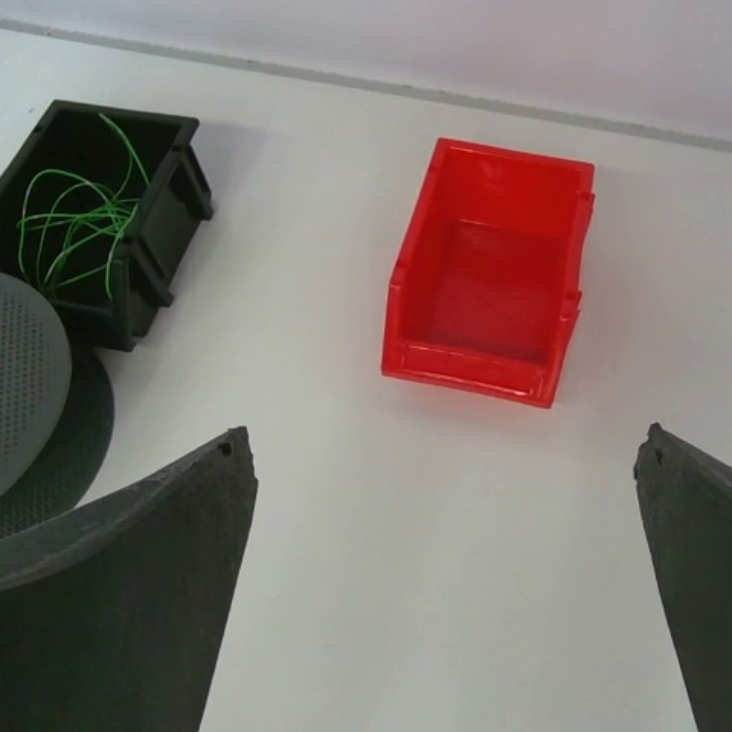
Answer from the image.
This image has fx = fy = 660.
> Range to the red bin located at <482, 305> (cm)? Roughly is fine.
51 centimeters.
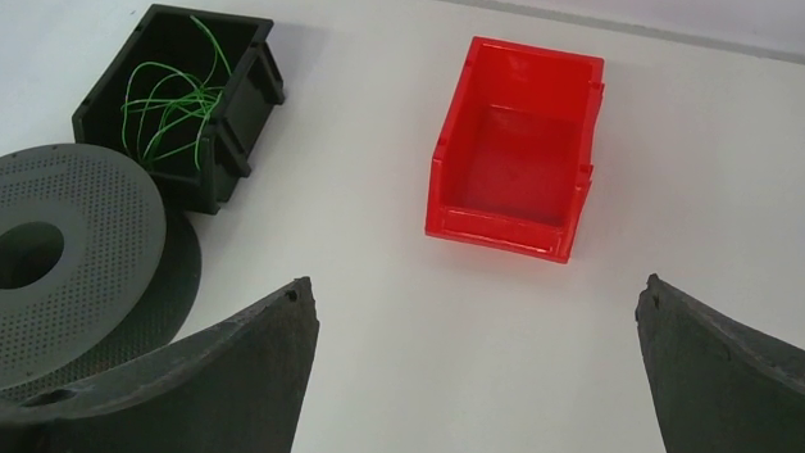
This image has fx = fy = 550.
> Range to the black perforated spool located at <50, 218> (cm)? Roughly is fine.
41 centimeters.
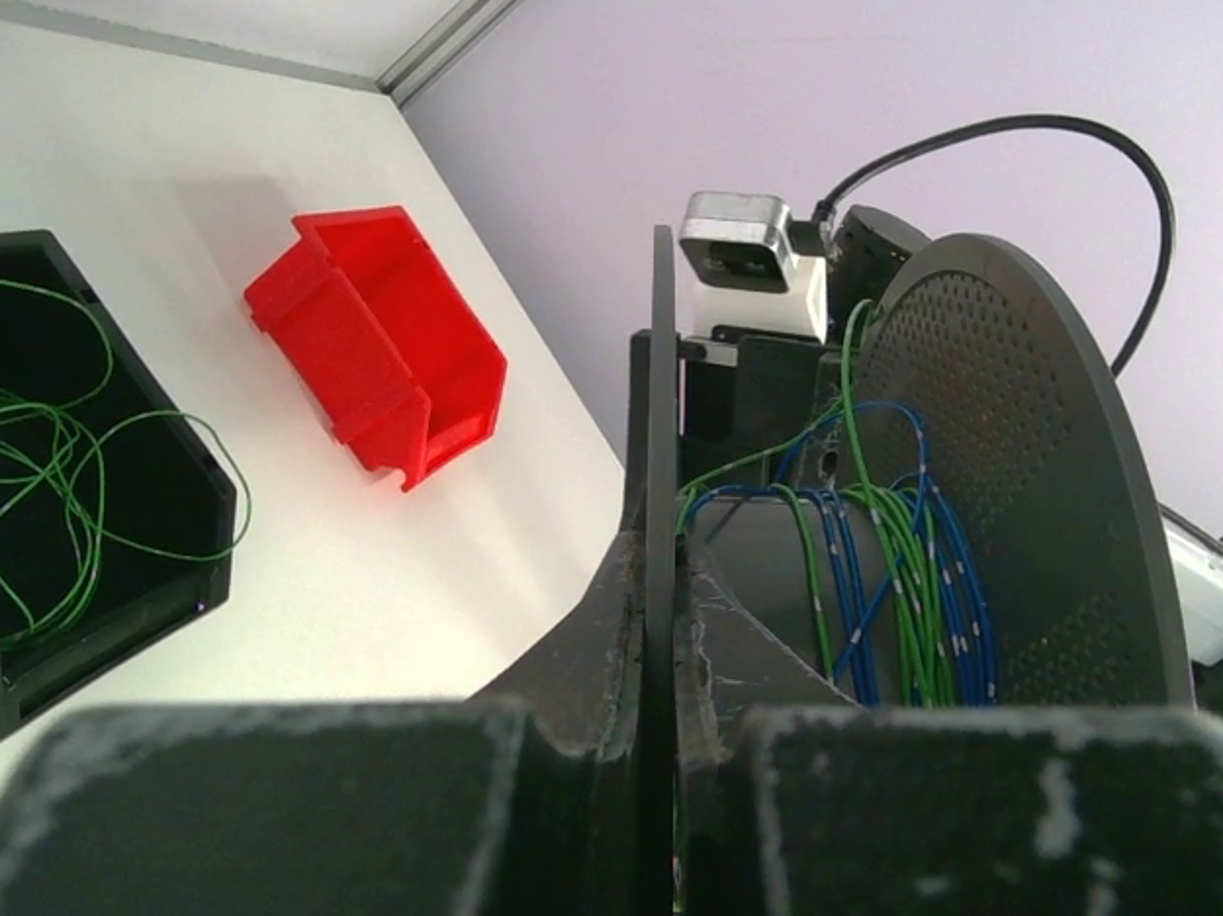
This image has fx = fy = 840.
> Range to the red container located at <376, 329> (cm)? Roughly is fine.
53 centimeters.
